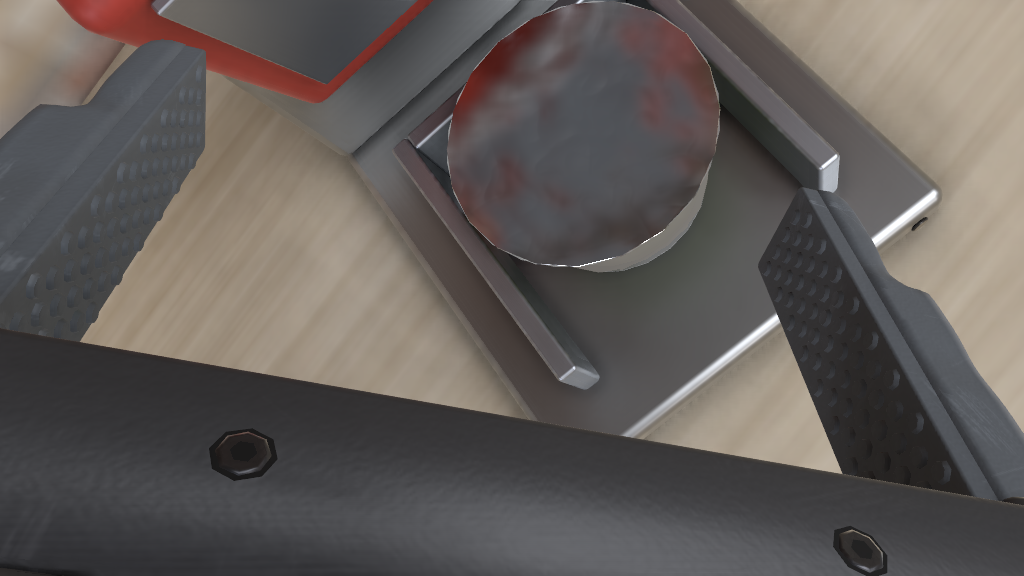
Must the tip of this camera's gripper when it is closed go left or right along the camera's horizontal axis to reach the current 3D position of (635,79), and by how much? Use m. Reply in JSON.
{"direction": "right", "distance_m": 0.050}

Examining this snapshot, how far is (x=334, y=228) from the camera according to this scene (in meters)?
0.449

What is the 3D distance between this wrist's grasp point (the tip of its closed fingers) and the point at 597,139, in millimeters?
172

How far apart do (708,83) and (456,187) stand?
10.9 cm

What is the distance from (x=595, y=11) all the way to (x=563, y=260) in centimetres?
10.6

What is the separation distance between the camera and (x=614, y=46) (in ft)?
1.056

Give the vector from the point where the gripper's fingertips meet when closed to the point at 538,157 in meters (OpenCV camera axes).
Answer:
(0.012, -0.030, 0.172)

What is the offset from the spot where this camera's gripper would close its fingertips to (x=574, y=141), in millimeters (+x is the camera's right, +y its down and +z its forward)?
(26, -36, 168)

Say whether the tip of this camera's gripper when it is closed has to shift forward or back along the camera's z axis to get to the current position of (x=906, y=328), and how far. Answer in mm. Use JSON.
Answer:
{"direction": "back", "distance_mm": 31}

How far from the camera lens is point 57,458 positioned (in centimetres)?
5.5

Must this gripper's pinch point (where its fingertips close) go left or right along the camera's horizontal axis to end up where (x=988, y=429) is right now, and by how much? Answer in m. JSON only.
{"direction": "right", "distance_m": 0.064}

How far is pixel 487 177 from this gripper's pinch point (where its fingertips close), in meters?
0.180

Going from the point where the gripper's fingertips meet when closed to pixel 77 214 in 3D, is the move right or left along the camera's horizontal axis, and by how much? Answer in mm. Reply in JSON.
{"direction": "left", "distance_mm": 52}

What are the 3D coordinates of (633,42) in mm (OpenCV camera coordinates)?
(49, -99, 319)

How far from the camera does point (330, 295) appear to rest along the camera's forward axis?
1.445 feet

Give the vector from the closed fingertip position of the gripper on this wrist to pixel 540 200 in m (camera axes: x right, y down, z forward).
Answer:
(0.012, -0.012, 0.168)

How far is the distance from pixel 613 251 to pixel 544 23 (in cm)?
10.6

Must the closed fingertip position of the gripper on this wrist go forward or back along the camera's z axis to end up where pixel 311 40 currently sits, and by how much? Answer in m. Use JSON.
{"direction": "forward", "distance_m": 0.116}

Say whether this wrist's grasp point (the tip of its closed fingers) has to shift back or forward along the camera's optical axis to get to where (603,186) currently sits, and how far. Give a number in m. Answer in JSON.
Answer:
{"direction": "forward", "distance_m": 0.160}

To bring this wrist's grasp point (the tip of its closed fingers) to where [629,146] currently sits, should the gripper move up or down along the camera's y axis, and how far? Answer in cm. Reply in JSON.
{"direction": "up", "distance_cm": 3.2}
